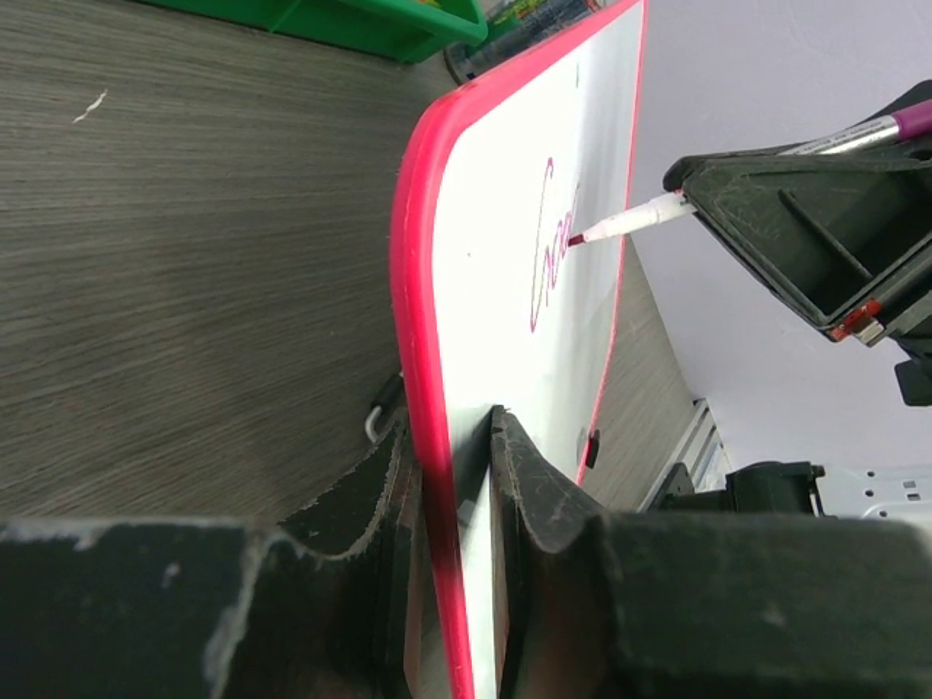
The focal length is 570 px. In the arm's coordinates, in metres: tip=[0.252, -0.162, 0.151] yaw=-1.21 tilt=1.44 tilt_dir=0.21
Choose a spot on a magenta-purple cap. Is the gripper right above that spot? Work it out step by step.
Magenta-purple cap: at (910, 124)
Spot straight below the gripper: (198, 506)
Gap right in the picture ~ 0.116 m
Gap up in the picture ~ 0.121 m
Picture right, in the arm's axes = (cos(yaw), sin(yaw)) = (cos(-1.21), sin(-1.21)) = (0.353, -0.936)
Picture up, in the arm's axes = (-sin(yaw), cos(yaw)) = (0.936, 0.353)
Move = gap right * picture right + gap up * picture up = 0.116 * (0.353, -0.936) + 0.121 * (0.936, 0.353) = (0.154, -0.066) m
Target = tip + move = (0.252, -0.162) + (0.154, -0.066) = (0.406, -0.228) m
Length of the move = sqrt(0.154**2 + (-0.066)**2) = 0.168 m
Lined up (within 0.02 m)? 0.168 >= 0.02, so no
